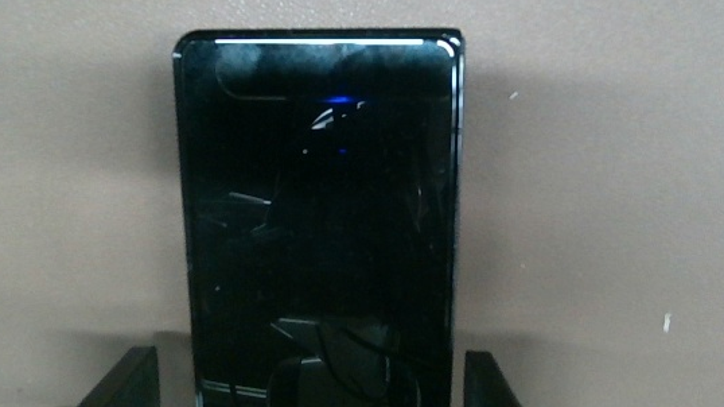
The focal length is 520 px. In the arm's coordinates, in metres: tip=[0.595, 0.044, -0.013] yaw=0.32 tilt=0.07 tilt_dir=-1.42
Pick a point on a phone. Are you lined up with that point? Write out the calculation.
Phone: at (320, 227)
Spot straight below the gripper: (316, 363)
Offset right in the picture ≈ 0.004 m
Offset up in the picture ≈ 0.053 m
Picture right, in the arm's axes = (cos(yaw), sin(yaw)) = (cos(0.32), sin(0.32)) = (0.949, 0.315)
Picture up, in the arm's axes = (-sin(yaw), cos(yaw)) = (-0.315, 0.949)
Move = offset right × picture right + offset up × picture up = 0.004 × (0.949, 0.315) + 0.053 × (-0.315, 0.949) = (-0.013, 0.052) m
Target = tip + move = (0.595, 0.044) + (-0.013, 0.052) = (0.582, 0.096) m
Length of the move = √((-0.013)² + 0.052²) = 0.054 m
Lined up (within 0.02 m)? 0.054 ≥ 0.02, so no
